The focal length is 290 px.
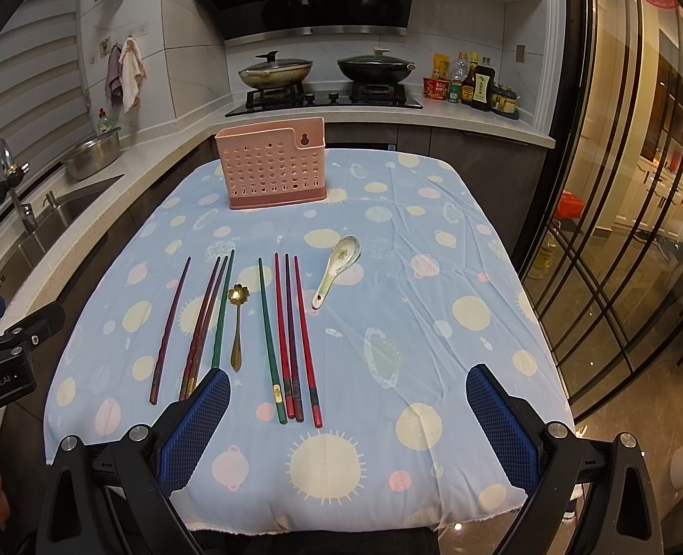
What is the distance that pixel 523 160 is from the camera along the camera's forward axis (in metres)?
0.926

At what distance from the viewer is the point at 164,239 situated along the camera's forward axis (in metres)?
0.456

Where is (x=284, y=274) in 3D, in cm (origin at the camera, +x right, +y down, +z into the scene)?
(-7.6, -0.5, 38.6)

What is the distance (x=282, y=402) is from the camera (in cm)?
25.5

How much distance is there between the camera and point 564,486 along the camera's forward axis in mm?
39

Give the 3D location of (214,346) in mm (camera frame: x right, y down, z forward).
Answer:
(-143, 76, 300)

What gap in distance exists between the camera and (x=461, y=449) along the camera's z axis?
8.49 inches

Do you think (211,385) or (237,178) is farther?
(237,178)

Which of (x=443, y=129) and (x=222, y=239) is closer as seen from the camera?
(x=222, y=239)

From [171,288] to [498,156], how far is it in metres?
1.120

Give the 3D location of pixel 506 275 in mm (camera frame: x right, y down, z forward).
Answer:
(241, -5, 380)

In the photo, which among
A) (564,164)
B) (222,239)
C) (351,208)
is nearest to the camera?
(222,239)

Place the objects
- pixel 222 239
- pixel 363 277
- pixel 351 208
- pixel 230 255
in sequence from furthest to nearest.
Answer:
pixel 351 208
pixel 222 239
pixel 230 255
pixel 363 277

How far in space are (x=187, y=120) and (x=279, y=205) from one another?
804 mm

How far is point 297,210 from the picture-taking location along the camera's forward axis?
503mm

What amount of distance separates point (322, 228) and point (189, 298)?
0.751 feet

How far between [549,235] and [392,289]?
109.1cm

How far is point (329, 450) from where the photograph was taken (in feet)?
0.731

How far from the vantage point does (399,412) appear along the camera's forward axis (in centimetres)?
24.8

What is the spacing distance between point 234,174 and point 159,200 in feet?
1.232

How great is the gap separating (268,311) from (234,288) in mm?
58

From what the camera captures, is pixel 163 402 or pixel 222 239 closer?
pixel 163 402

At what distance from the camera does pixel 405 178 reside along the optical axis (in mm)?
591
